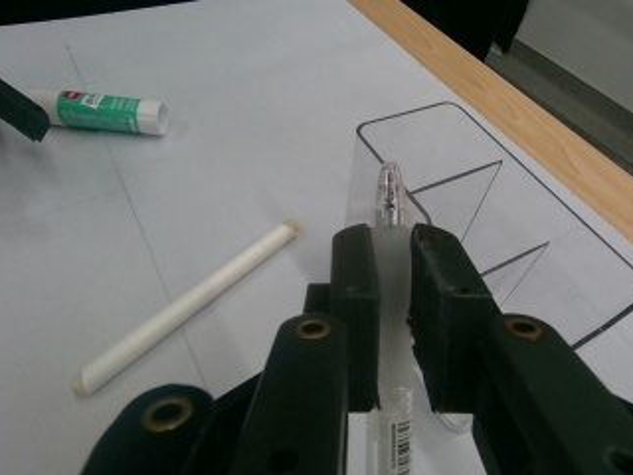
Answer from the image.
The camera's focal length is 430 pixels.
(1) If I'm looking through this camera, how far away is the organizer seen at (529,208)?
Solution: The camera is 19.3 cm from the organizer seen at (529,208).
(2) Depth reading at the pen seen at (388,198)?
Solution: It's roughly 11.7 cm from the lens.
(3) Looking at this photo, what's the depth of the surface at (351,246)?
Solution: Depth: 9.7 cm.
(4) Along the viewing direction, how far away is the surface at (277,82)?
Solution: Close to 38.9 cm.
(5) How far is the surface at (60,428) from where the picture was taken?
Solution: The surface at (60,428) sits about 21.0 cm away.
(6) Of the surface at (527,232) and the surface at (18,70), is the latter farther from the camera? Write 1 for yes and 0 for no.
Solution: 1
